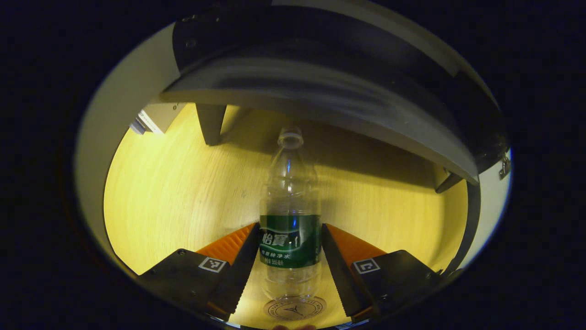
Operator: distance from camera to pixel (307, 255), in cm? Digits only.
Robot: 9.8
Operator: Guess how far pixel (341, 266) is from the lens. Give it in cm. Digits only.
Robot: 6.5
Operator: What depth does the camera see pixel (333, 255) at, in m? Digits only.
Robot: 0.089
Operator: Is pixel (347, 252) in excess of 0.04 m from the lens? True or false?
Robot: true
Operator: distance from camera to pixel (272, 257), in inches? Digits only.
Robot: 3.8
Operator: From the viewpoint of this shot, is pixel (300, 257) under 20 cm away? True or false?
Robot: true
